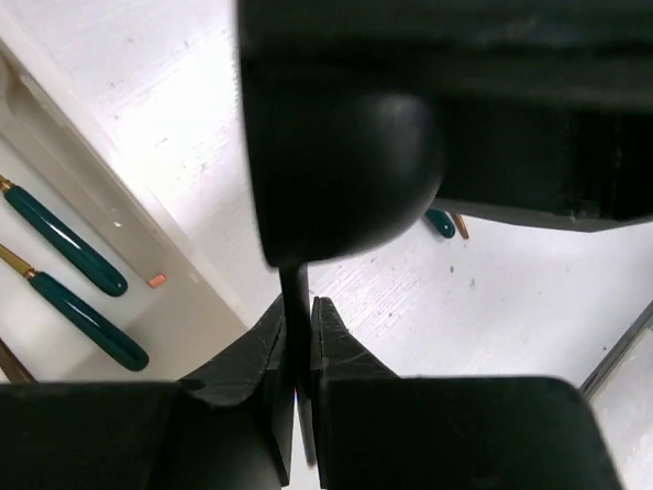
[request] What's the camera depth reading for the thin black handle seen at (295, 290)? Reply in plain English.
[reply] Estimated at 4.1 in.
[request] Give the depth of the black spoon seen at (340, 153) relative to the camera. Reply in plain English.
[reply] Approximately 2.5 in.
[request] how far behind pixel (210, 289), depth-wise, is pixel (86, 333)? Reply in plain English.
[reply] By about 1.6 in.
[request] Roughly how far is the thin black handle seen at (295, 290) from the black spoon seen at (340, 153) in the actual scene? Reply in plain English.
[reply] Around 1.9 in.
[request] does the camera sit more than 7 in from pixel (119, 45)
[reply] yes
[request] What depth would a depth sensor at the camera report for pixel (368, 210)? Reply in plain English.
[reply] I'd estimate 2.8 in.
